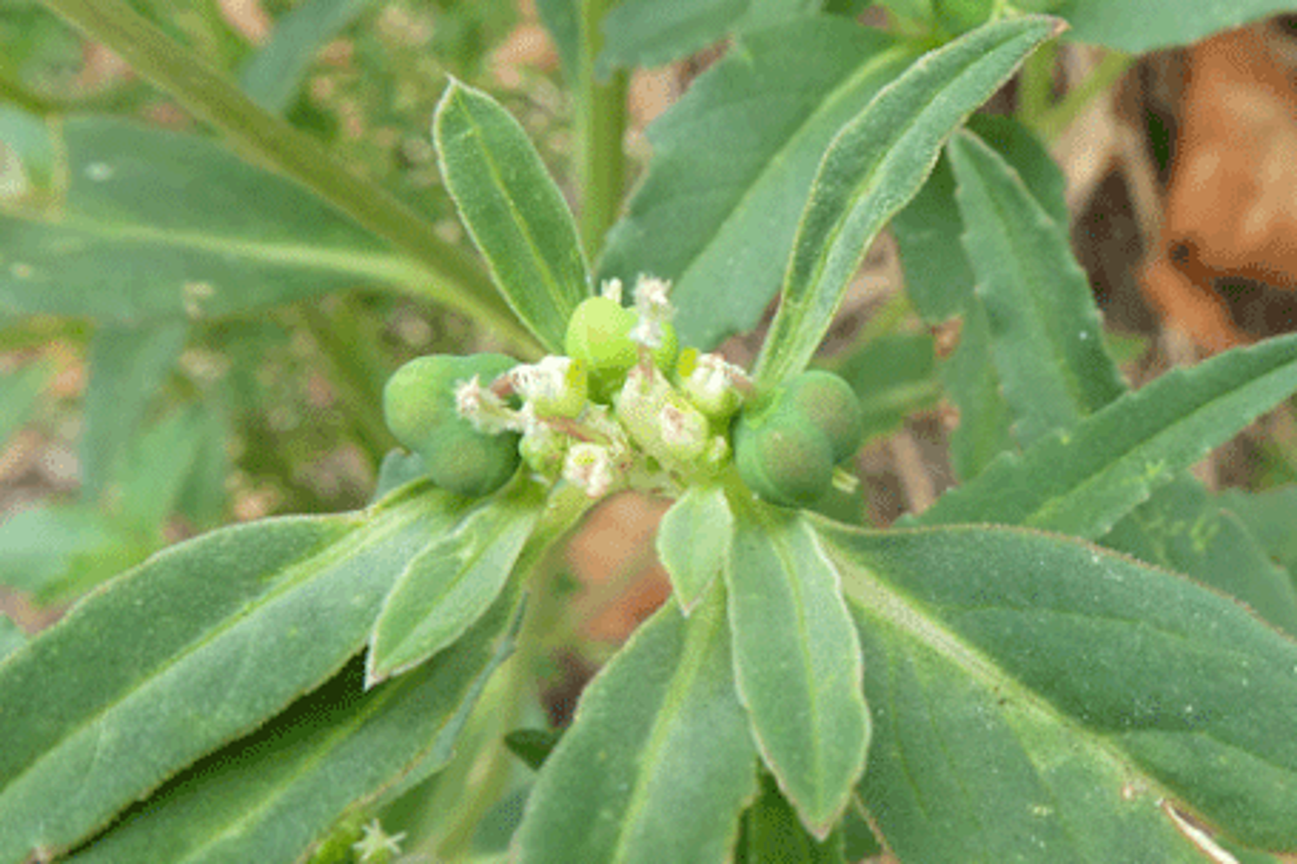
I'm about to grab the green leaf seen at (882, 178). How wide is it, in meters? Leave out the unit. 0.003
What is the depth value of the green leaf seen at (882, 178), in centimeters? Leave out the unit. 6.8
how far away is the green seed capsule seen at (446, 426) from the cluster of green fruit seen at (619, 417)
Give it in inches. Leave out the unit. 0.2
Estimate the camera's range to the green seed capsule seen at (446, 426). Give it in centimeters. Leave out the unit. 6.8
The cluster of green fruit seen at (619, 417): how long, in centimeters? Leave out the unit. 1.6
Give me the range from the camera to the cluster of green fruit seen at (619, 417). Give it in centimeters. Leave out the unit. 6.8
